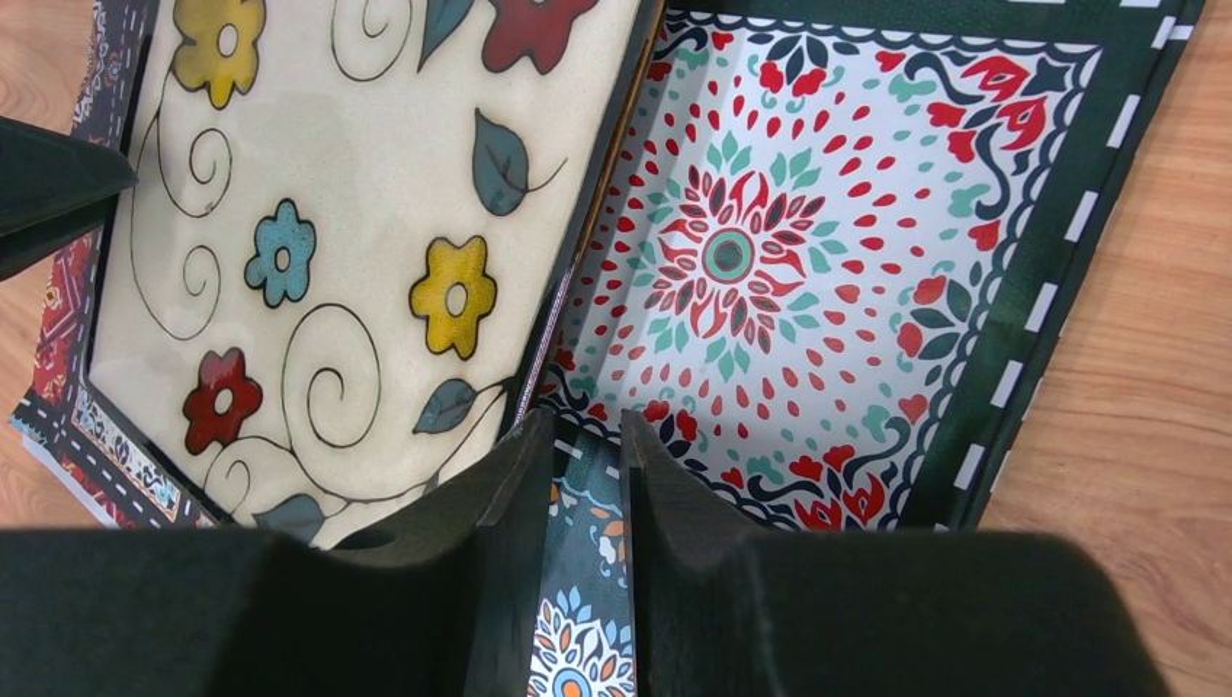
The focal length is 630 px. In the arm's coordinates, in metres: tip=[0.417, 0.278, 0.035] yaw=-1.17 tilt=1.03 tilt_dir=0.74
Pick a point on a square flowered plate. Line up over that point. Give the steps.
Square flowered plate: pixel (347, 224)
Where the gripper would land: (602, 425)
Offset right in the picture ≈ -0.083 m
Offset up in the picture ≈ 0.059 m
Picture right, in the arm's axes = (cos(yaw), sin(yaw)) = (cos(-1.17), sin(-1.17)) = (0.390, -0.921)
Picture up, in the arm's axes = (-sin(yaw), cos(yaw)) = (0.921, 0.390)
Move = offset right × picture right + offset up × picture up = -0.083 × (0.390, -0.921) + 0.059 × (0.921, 0.390) = (0.022, 0.099) m
New position = tip + move = (0.417, 0.278) + (0.022, 0.099) = (0.439, 0.377) m
Distance to move = √(0.022² + 0.099²) = 0.101 m
Lined up before moving (within 0.02 m)? 0.101 ≥ 0.02, so no
